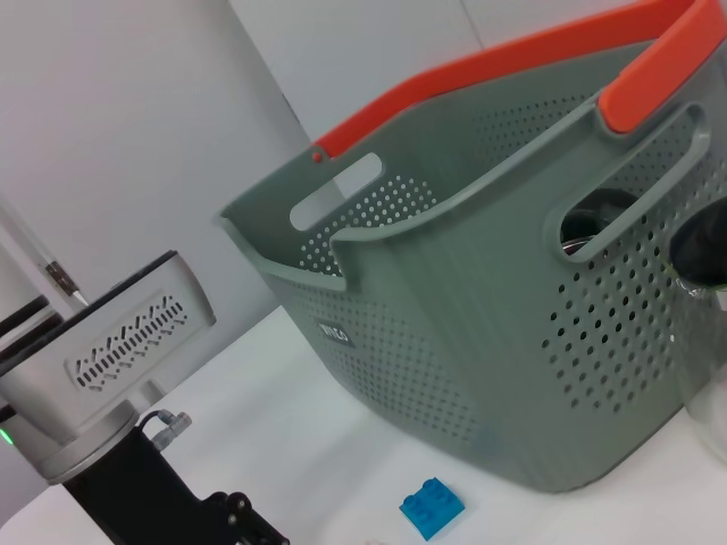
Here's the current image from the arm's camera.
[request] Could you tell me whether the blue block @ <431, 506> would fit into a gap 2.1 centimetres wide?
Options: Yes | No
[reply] No
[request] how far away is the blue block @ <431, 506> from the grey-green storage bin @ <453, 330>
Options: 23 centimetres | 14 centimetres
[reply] 14 centimetres
